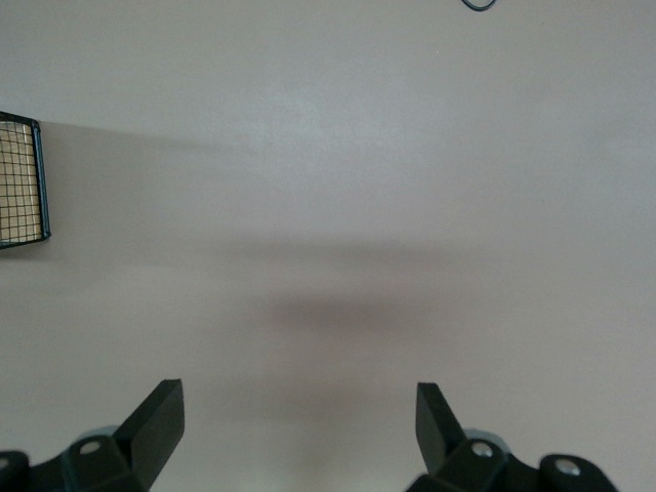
| real distance the surface at (48, 128) to the surface at (272, 350) | 41.8 cm |
| distance camera to the surface at (120, 290) | 55.1 cm |
| the surface at (41, 128) depth value | 51.3 cm |
| measured depth of the surface at (48, 128) | 51.3 cm |
| camera depth of the surface at (272, 350) | 56.6 cm |
